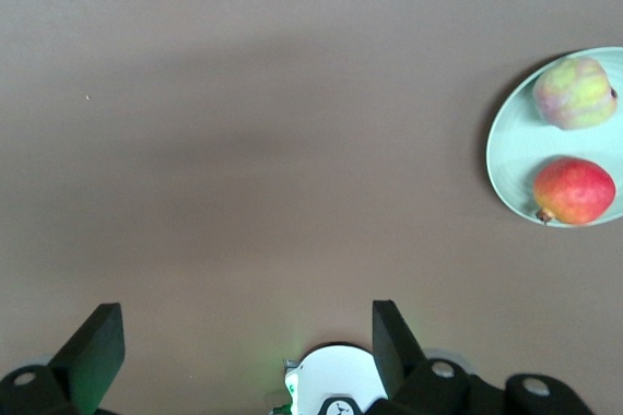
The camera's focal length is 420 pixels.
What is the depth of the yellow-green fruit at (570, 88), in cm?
44.4
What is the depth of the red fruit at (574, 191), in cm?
48.4
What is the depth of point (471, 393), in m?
0.10
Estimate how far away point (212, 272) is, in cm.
65.5
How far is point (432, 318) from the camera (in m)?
0.65
